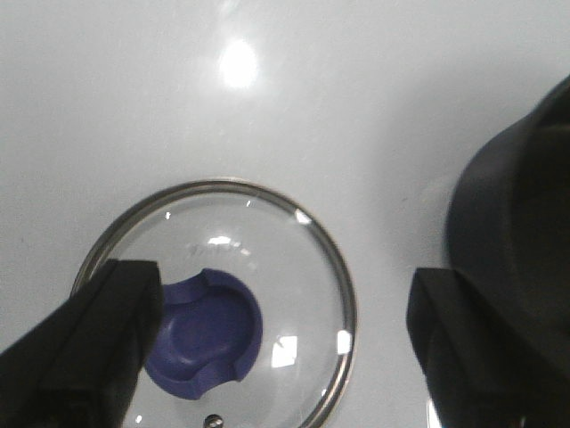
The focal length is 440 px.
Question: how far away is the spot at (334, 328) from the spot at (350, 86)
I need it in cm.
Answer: about 15.9 centimetres

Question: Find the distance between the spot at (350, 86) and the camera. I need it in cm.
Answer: about 29.8 centimetres

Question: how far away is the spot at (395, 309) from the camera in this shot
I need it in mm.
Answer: about 271 millimetres

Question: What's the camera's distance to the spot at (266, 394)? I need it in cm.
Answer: about 26.2 centimetres

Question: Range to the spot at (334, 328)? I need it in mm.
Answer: about 269 millimetres

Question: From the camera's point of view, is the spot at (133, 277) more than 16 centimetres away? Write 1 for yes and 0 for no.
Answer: 0

